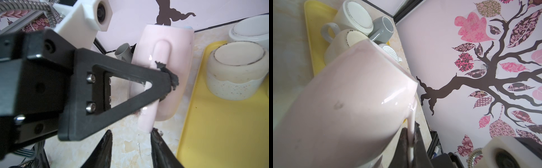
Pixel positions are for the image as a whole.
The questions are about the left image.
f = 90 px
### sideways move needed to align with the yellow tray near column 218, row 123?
right by 0.194 m

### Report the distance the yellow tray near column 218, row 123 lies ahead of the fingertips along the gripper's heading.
around 0.080 m

